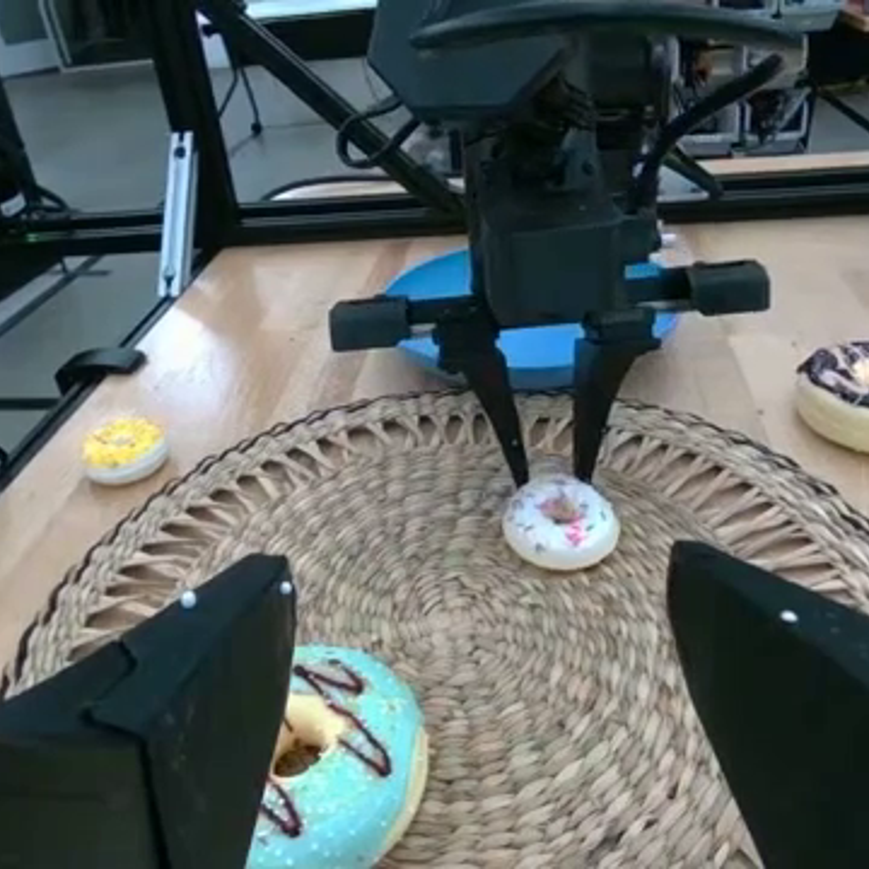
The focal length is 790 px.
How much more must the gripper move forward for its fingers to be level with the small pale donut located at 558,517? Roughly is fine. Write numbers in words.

Two hundred eight millimetres.

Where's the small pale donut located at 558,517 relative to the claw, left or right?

Right.

